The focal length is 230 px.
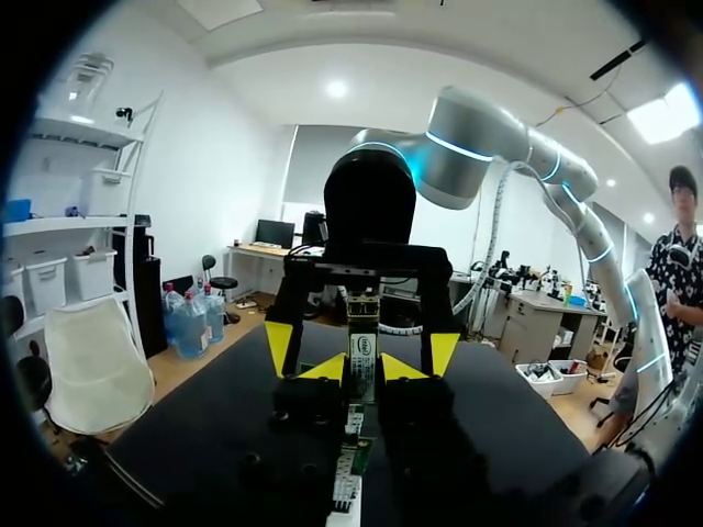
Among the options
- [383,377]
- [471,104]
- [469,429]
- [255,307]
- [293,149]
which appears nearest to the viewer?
[383,377]

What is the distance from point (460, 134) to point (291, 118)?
3285 mm

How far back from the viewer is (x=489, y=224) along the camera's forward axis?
2763mm

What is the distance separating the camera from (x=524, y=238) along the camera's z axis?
8.613ft

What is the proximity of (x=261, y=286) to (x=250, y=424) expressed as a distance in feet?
10.942

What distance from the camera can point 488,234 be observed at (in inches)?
109.23

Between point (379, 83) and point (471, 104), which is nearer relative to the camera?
point (471, 104)

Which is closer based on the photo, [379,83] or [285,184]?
[379,83]

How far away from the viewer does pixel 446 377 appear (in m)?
0.438

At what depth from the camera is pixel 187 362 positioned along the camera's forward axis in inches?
48.84

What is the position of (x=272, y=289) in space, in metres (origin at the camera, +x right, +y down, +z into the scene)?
(-1.329, 0.310, 3.257)

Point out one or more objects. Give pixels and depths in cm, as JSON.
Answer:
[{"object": "white label", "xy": [363, 354], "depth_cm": 10.6}]

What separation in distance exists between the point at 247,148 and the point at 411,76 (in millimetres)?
2117

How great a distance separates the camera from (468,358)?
0.536 meters

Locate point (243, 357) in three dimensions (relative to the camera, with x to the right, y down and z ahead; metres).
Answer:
(-0.241, 0.181, 0.400)

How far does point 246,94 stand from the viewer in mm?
1901

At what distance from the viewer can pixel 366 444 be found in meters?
0.112

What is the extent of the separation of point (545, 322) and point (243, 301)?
131.70 inches
